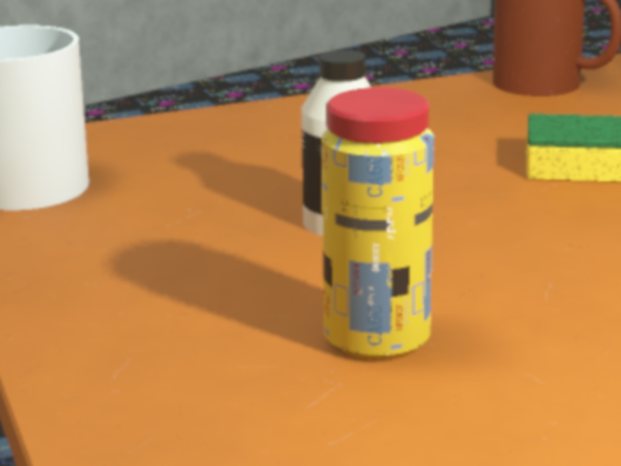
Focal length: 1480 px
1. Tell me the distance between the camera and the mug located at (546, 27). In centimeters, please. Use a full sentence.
The distance from the camera to the mug located at (546, 27) is 123.2 cm.
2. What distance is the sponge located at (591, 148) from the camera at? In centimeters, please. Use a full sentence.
Relative to the camera, the sponge located at (591, 148) sits at a depth of 105.9 cm.
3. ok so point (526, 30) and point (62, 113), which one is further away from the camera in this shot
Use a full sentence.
In terms of distance to the camera, between point (526, 30) and point (62, 113) the larger belongs to point (526, 30).
